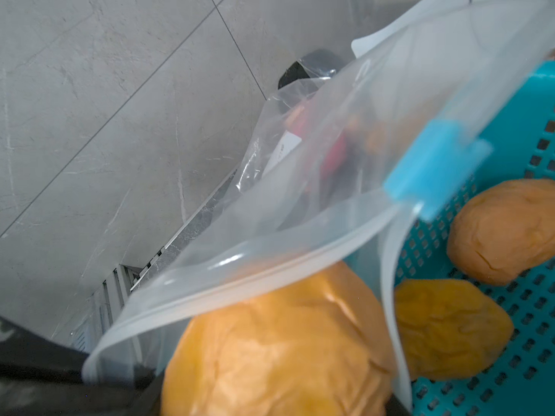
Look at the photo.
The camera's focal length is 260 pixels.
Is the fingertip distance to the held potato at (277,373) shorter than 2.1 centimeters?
no
